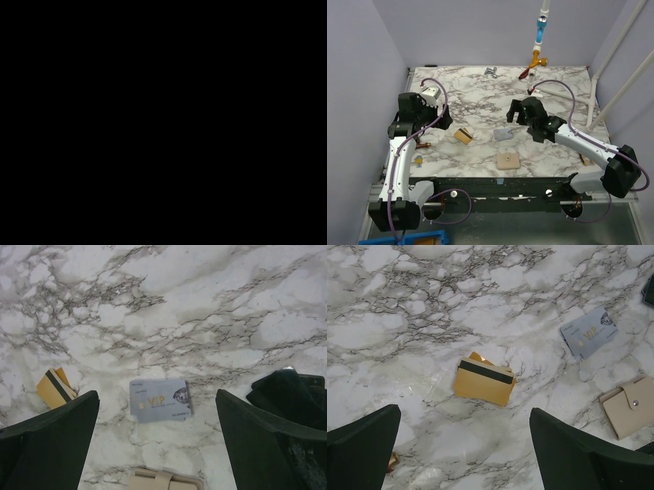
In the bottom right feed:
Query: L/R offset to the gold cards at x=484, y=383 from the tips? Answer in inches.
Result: Right by 1.1 inches.
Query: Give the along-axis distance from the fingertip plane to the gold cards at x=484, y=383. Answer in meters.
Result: Approx. 0.147 meters.
